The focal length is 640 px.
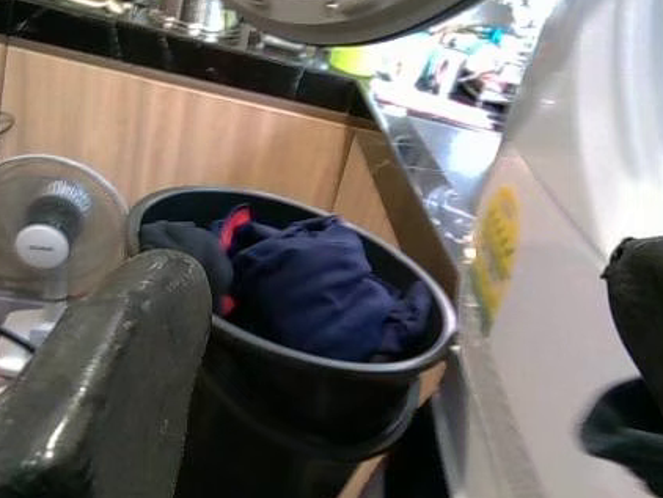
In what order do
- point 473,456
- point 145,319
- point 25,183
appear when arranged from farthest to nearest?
point 25,183, point 473,456, point 145,319

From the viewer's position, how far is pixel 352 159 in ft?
3.94

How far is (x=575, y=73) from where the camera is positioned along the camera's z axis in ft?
1.10

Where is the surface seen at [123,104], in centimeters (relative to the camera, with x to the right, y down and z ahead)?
(-35.1, -24.4, 110.2)

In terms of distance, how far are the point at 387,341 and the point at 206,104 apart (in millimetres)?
748

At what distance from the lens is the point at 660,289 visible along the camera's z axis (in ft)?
0.29

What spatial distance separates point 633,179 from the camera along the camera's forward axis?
0.878ft

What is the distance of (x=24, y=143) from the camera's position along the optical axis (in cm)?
110.7

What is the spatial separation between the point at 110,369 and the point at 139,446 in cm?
1.1

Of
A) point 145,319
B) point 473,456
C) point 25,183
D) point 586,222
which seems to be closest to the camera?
point 145,319

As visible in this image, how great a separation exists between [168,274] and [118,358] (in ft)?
0.07

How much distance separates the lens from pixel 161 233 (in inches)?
19.58

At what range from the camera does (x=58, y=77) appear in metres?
1.07

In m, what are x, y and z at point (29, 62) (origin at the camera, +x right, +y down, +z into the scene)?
(-0.484, -0.299, 1.049)

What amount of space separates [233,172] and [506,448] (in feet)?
3.04

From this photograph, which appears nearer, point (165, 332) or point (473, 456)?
point (165, 332)

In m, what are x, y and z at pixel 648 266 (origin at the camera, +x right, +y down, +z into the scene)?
(0.046, 0.003, 0.090)

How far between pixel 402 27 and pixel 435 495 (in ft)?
1.04

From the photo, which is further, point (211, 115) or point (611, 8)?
point (211, 115)

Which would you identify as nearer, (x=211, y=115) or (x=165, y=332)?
(x=165, y=332)

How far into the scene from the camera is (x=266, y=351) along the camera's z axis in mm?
408

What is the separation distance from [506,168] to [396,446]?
0.797 ft

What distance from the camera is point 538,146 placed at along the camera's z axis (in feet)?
1.19
